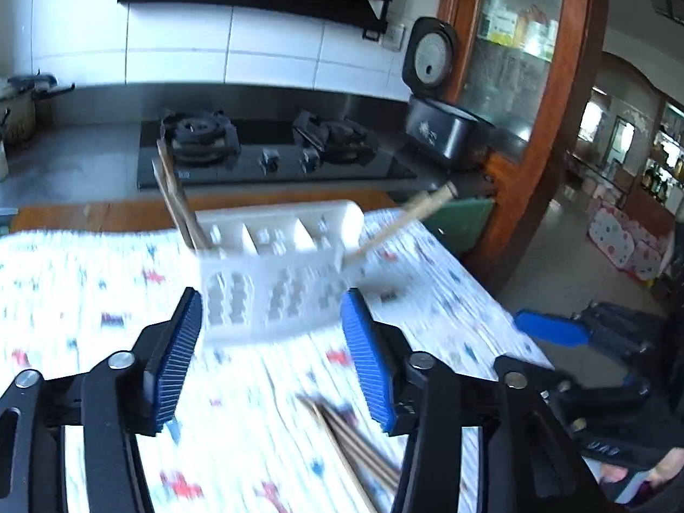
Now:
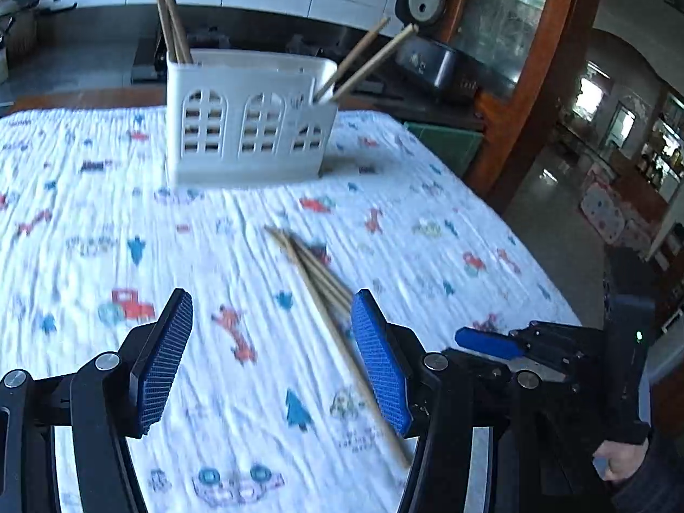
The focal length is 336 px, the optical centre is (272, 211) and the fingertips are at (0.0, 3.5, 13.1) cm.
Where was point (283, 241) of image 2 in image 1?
[313, 408]
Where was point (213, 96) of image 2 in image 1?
[237, 279]
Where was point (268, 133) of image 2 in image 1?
[294, 303]
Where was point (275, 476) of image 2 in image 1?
out of view
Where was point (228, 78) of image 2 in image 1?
[251, 263]
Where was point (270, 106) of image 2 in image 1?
[295, 279]
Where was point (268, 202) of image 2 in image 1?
[295, 361]
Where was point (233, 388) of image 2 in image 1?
out of view
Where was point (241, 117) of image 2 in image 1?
[267, 295]
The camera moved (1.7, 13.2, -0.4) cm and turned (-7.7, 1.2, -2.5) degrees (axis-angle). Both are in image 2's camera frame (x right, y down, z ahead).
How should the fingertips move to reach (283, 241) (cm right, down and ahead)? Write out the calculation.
In image 1: (313, 408)
Lens distortion: too large to triangulate
Estimated depth ≈ 32.3 cm
Right of the camera = (x - centre x) × depth / focal length = (283 - 272) × 32.3 / 336 = 1.1 cm
Down from the camera = (y - centre y) × depth / focal length = (241 - 211) × 32.3 / 336 = 2.9 cm
From the fingertips = (right, down, depth) - fingertips = (1.1, 2.9, 32.3) - (0.0, 3.5, 13.1) = (1.1, -0.6, 19.2) cm
Between the fingers? no
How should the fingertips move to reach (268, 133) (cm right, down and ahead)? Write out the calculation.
In image 1: (294, 303)
Lens distortion: small
Corrected for the turn = (294, 303) rotated by (7.7, -1.2, 2.5) degrees = (283, 257)
Parallax in y = 257 - 133 = 124 px
Pixels from centre = 257 - 211 = 46 px
Depth = (focal length × move down - pixels from centre × move ahead) / parallax = (336 × 13.2 - 46 × (-0.4)) / 124 = (4435.2 - (-18.4)) / 124 = 4453.6 / 124 = 35.9 cm
Right of the camera = (x - centre x) × depth / focal length = (268 - 272) × 35.9 / 336 = -0.4 cm
Down from the camera = (y - centre y) × depth / focal length = (133 - 211) × 35.9 / 336 = -8.3 cm
From the fingertips = (right, down, depth) - fingertips = (-0.4, -8.3, 35.9) - (0.0, 3.5, 13.1) = (-0.4, -11.8, 22.8) cm
Between the fingers? no
